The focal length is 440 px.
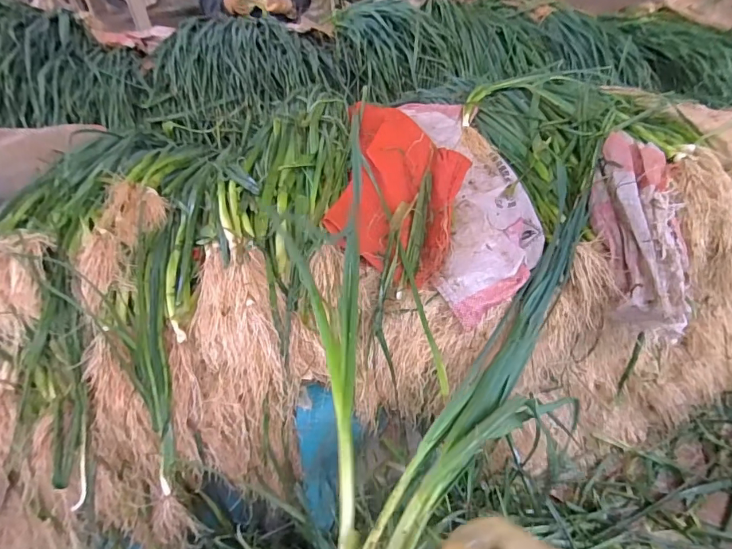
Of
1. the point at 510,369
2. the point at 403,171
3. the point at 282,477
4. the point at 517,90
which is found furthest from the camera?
the point at 517,90

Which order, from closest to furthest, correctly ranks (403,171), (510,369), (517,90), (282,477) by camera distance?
(510,369) < (282,477) < (403,171) < (517,90)

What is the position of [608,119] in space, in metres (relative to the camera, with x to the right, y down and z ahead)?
(0.427, -0.273, 0.754)

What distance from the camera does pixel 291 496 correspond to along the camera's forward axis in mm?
642

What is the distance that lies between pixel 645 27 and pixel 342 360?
1939 mm

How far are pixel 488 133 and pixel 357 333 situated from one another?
18.95 inches

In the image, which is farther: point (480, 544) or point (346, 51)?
point (346, 51)

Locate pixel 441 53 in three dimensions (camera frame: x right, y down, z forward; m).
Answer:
(0.261, -0.753, 1.498)

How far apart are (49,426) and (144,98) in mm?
1193

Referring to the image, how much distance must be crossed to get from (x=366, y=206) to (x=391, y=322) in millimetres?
196

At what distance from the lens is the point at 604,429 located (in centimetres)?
90.3

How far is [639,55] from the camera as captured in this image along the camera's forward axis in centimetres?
158.2

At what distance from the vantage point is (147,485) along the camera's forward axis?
61.1 centimetres

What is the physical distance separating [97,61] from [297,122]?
3.265 feet

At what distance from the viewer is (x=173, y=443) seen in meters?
0.556

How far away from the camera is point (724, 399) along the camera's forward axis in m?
0.901

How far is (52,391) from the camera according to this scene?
581 millimetres

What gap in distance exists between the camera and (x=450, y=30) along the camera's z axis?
1522 millimetres

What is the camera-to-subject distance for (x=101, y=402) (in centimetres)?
56.8

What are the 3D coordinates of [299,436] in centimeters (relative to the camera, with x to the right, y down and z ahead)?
(-9.0, 22.2, 61.5)

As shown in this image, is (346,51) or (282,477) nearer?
(282,477)

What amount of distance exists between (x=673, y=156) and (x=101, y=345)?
0.888 metres
